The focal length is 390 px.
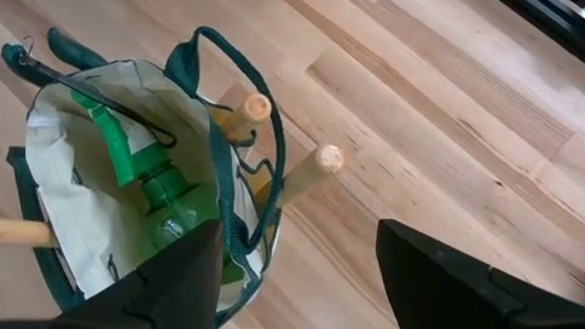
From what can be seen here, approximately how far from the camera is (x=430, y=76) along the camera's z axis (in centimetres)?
39.3

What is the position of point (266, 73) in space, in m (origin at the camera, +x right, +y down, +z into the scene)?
(-0.027, -0.092, 0.397)

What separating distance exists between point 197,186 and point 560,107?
1.141ft

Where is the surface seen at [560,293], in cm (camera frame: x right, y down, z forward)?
(24.0, 11.6, 36.2)

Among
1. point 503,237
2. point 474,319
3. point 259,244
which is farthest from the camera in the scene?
point 503,237

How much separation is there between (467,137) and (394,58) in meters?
0.10

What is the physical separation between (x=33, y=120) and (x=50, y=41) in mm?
61

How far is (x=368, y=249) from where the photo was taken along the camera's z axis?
370mm

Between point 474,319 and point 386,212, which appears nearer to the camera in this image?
point 474,319

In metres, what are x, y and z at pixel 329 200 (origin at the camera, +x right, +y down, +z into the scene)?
(0.035, 0.034, 0.377)

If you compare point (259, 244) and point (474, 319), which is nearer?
point (474, 319)

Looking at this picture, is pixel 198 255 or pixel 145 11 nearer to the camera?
pixel 198 255

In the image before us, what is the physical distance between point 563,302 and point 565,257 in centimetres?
36.8

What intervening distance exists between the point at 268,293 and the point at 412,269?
299 millimetres

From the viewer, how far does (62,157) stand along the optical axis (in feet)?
0.86

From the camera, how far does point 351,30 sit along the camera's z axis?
0.40 m

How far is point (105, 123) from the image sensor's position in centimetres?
26.3

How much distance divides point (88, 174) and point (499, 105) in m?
0.37

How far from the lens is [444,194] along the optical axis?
376 millimetres

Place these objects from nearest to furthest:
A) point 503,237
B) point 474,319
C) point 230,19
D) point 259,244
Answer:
point 474,319
point 259,244
point 503,237
point 230,19

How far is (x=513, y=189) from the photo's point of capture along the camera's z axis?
376 millimetres

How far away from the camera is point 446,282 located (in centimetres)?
7.4

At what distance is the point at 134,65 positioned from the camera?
247mm
